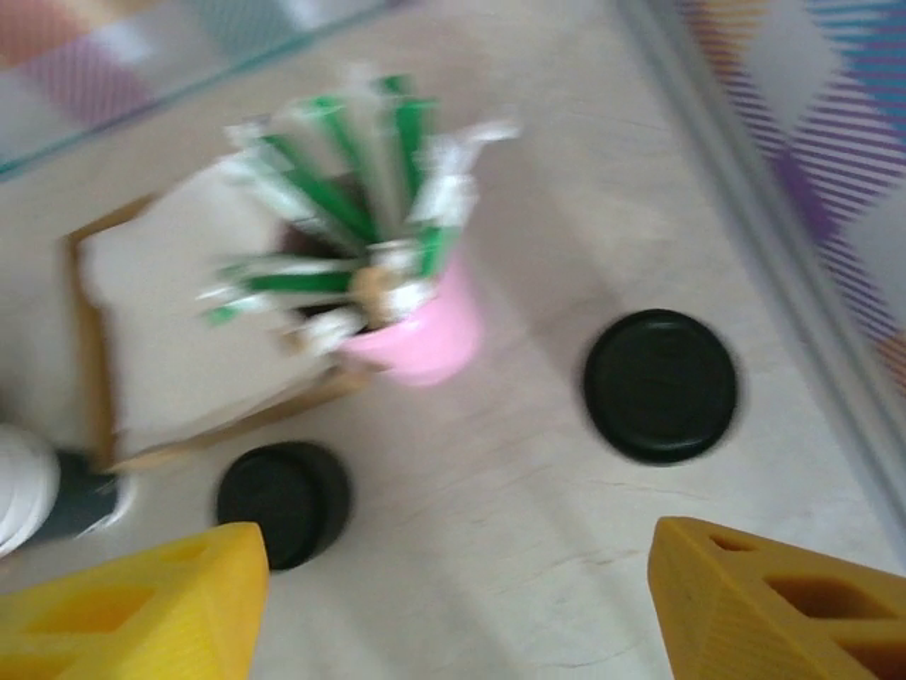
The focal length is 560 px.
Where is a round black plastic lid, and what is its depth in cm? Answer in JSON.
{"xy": [658, 381], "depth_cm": 30.1}
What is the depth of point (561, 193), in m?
0.471
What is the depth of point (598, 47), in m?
0.500
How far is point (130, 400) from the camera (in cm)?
45.5
